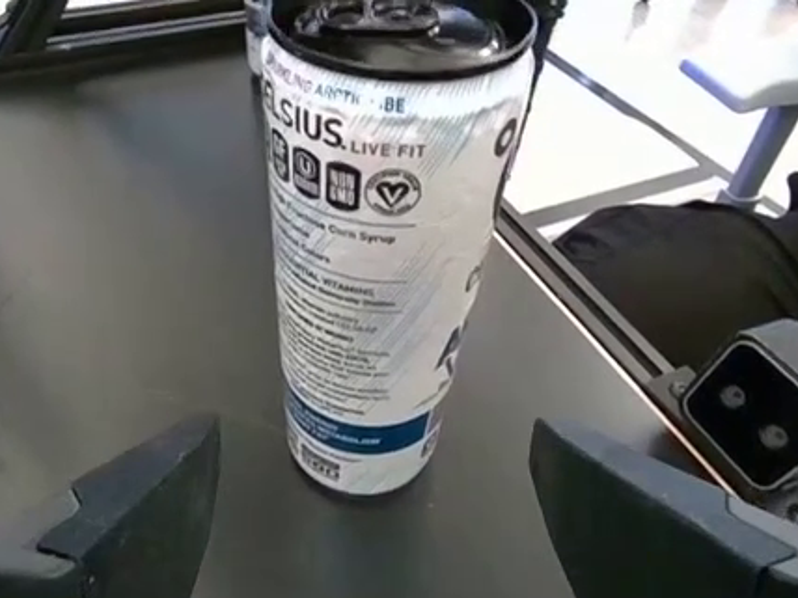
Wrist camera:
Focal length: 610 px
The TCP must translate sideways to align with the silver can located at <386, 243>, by 0.3 centimeters to the right.
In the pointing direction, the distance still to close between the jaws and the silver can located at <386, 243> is 3.3 centimeters.
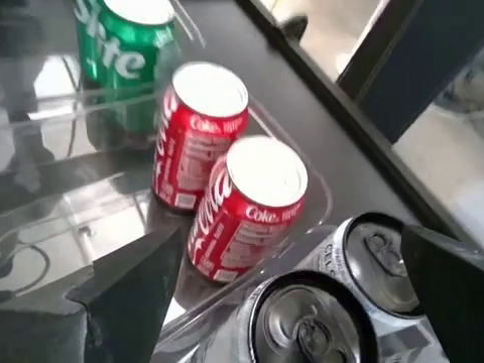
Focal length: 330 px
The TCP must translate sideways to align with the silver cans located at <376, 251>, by 4.7 centimeters to the right.
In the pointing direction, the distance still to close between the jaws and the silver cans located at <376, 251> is 4.3 centimeters.
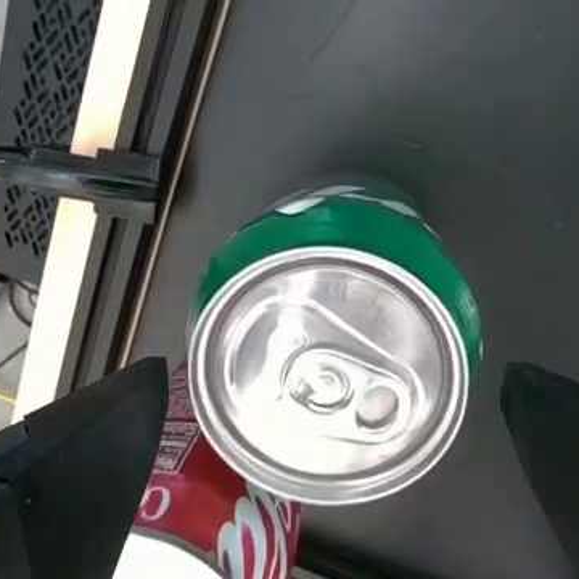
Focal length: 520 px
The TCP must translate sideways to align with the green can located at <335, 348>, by 0.2 centimeters to the left.
